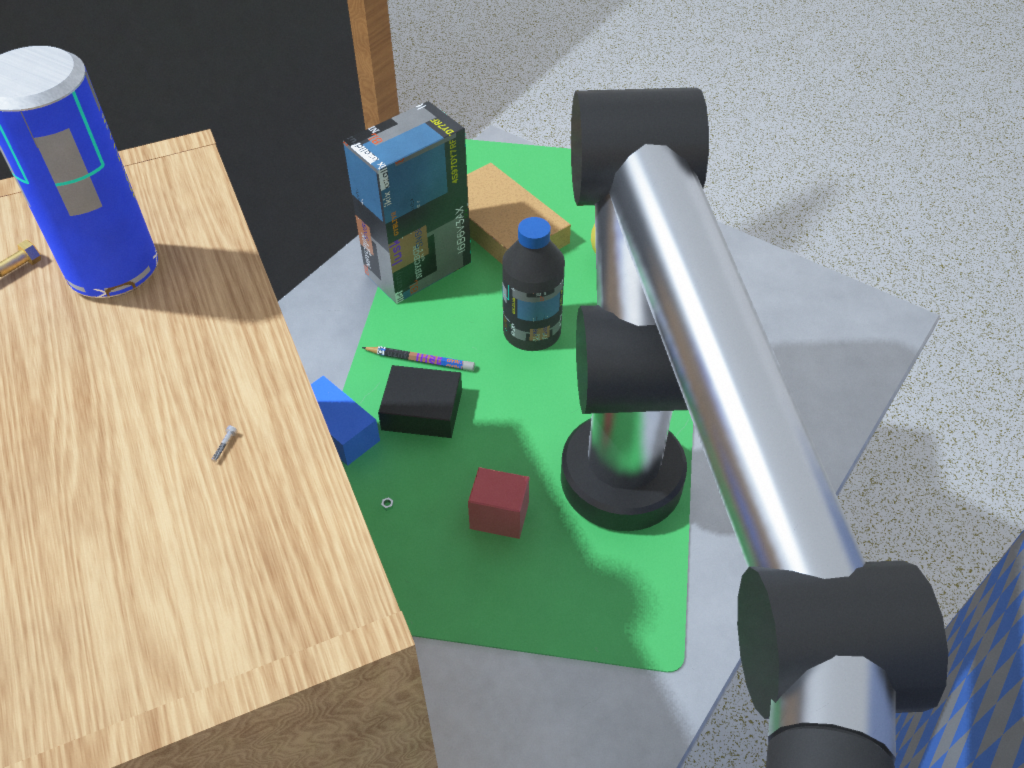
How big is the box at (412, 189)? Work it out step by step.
Actual span ≈ 18.6 cm
Opposite edges: (400, 114), (428, 285)
Span in pixels = √((428 - 400)² + (285 - 114)²) = 173 px
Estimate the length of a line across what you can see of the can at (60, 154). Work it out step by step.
Actual span ≈ 13.8 cm
Opposite edges: (19, 48), (115, 296)
Span in pixels = √((115 - 19)² + (296 - 48)²) = 266 px
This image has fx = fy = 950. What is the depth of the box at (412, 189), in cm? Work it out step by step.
Distance from the camera = focal length × actual span / span in pixels = 950 × 18.6 / 173 = 102.1 cm
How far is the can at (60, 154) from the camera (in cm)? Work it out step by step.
Distance from the camera = focal length × actual span / span in pixels = 950 × 13.8 / 266 = 49.3 cm
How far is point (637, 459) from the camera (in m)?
0.789
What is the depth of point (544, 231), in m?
0.881
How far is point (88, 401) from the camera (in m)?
0.504
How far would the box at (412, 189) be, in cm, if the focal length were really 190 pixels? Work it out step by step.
Distance from the camera = focal length × actual span / span in pixels = 190 × 18.6 / 173 = 20.4 cm
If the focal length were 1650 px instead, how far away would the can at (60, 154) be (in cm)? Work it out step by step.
Distance from the camera = focal length × actual span / span in pixels = 1650 × 13.8 / 266 = 85.6 cm
